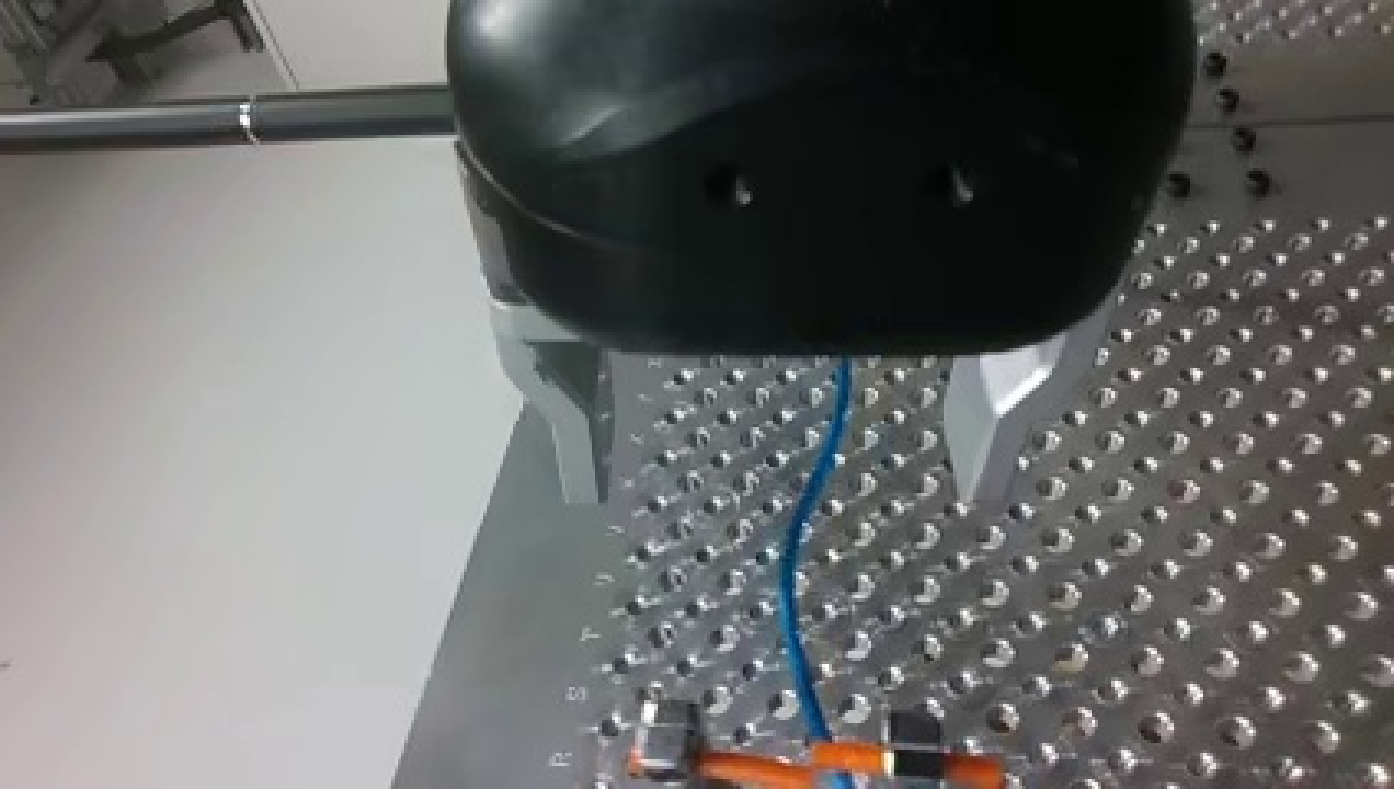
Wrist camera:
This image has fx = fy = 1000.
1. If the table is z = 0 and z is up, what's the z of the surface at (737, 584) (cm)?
0.0 centimetres
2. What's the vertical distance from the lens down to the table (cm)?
26.9 centimetres
